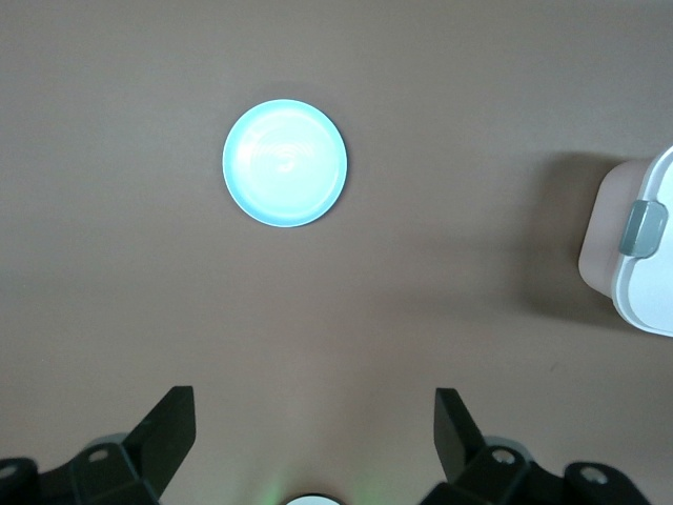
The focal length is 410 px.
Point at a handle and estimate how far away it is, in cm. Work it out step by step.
Location: (643, 253)
Edges: (635, 258), (653, 199)
Size in pixels = √((653 − 635)² + (258 − 199)²) = 62 px
Actual size ≈ 6.8 cm
Distance = focal length × actual size ÷ size in pixels = 410 × 6.8 ÷ 62 = 45.0 cm
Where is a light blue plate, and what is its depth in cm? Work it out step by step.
Location: (285, 162)
Edges: (284, 99), (284, 226)
Size in pixels = 226 − 99 = 127 px
Actual size ≈ 18.6 cm
Distance = focal length × actual size ÷ size in pixels = 410 × 18.6 ÷ 127 = 60.0 cm
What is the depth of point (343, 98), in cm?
60.1
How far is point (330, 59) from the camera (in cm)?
59.2
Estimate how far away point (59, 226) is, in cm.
64.8
